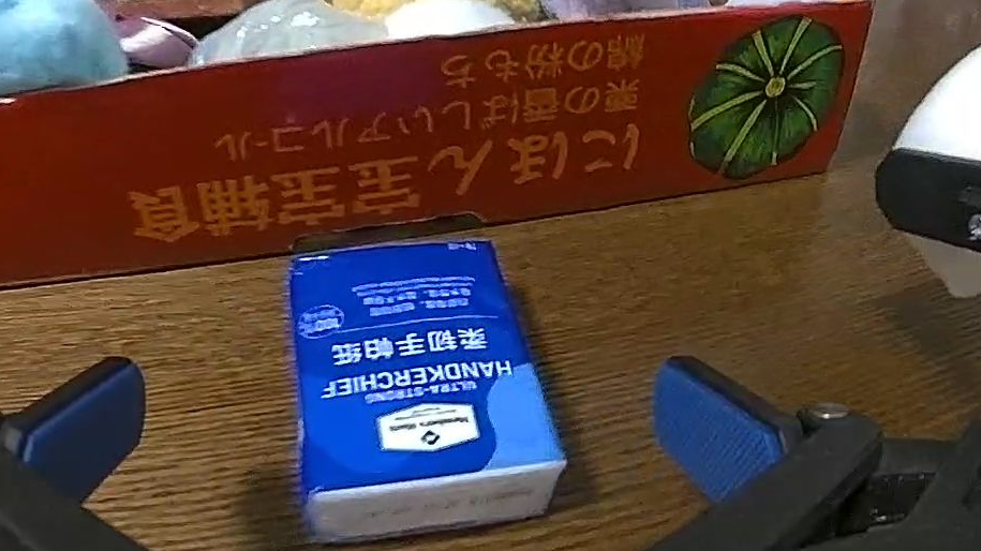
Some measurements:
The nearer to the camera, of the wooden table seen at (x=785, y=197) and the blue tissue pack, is the blue tissue pack.
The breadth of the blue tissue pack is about 52mm.
